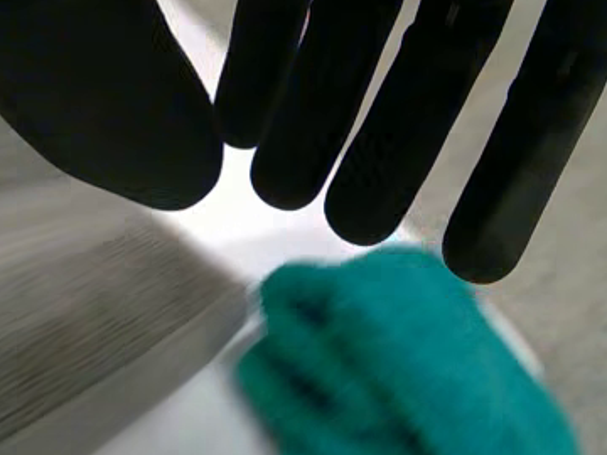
> Tell me how far into the scene point (4,376) sits, measured from the camera.
20.0 centimeters.
> Need depth of point (552,351) from the camera.
61.9 centimeters.
> What's the distance to point (236,194) from the camera position?
40.9 centimeters.
> Range to point (247,299)?
32.8 centimeters.
> Estimate the true distance between point (209,415) and point (552,351).
45.8 centimeters.
> Distance of point (479,452) from the lens?
22.7 centimeters.
> What is the direct line distance between point (236,194) and point (479,452)?
23.0 centimeters.
